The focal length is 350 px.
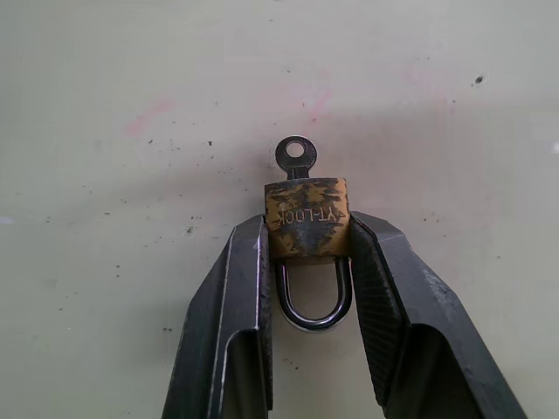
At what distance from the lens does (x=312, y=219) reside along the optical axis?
0.301 feet

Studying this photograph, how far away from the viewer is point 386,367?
6.7 centimetres

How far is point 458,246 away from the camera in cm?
11.0

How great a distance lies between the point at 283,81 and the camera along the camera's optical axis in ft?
0.420

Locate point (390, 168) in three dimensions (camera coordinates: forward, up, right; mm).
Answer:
(118, 14, 40)

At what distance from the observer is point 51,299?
10.7cm

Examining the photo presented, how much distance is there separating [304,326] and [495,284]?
6.3 cm

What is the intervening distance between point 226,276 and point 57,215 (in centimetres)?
7.7

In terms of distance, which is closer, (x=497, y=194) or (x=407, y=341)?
(x=407, y=341)

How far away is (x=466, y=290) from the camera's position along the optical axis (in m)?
0.105

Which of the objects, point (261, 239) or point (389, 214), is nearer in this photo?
point (261, 239)

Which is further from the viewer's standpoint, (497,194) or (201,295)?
(497,194)

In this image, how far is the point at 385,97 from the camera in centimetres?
12.7

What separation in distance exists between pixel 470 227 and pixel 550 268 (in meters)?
0.028

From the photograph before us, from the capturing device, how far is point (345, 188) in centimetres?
9.7

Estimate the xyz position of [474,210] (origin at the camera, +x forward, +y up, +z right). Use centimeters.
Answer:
(11.4, 0.0, 6.7)

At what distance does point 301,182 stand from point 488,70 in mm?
95

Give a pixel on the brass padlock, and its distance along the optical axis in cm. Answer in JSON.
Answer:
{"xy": [307, 219], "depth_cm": 9.2}
